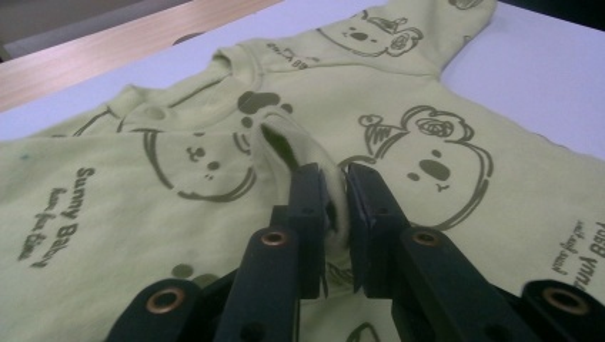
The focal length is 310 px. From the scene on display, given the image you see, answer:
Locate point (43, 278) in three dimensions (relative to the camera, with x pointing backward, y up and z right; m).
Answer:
(-0.099, -0.035, -0.084)

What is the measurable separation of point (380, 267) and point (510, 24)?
303 millimetres

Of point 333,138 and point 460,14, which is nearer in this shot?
point 333,138

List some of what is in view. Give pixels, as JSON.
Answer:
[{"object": "green fabric", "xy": [303, 153]}]

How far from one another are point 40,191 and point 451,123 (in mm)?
205

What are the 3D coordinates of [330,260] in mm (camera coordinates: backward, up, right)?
(-96, -28, 8)

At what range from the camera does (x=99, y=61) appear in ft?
0.811

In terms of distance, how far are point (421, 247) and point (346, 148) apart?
0.334 ft

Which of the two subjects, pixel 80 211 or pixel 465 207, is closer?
pixel 80 211

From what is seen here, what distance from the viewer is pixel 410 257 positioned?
0.064 meters

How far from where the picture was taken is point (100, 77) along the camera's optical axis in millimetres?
199

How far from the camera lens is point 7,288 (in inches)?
3.86

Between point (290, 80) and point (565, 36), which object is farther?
point (565, 36)

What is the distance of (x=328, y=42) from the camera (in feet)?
0.778

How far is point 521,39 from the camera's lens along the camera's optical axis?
0.850 feet

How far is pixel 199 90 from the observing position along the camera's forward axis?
0.601ft

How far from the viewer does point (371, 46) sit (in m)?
0.237

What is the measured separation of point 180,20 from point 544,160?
12.39 inches
